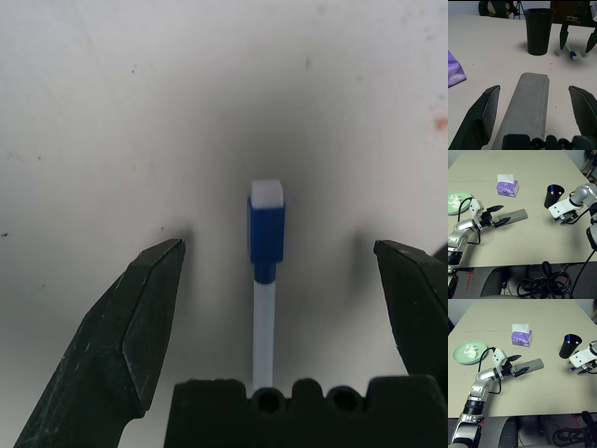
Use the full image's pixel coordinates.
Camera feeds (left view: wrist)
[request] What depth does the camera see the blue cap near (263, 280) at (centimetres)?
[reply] About 14.7 cm.
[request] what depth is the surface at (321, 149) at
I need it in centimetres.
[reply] About 13.4 cm.
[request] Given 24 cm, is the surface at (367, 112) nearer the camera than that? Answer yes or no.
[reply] Yes.
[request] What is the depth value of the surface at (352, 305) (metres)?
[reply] About 0.170 m.
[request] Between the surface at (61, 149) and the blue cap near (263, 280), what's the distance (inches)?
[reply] About 3.4 in.
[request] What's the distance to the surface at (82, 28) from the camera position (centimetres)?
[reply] About 11.1 cm.
